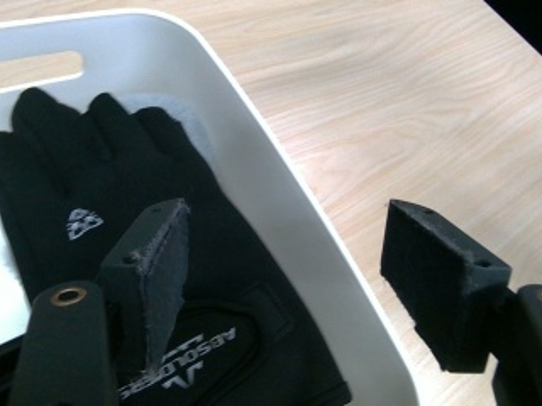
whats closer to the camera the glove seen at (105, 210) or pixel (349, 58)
glove seen at (105, 210)
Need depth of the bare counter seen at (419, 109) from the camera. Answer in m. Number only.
0.402
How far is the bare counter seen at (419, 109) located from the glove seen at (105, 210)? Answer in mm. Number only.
349
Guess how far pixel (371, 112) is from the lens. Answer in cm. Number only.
37.8
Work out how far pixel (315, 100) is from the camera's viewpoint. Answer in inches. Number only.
14.3
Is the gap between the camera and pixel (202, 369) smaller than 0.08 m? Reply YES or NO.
NO.
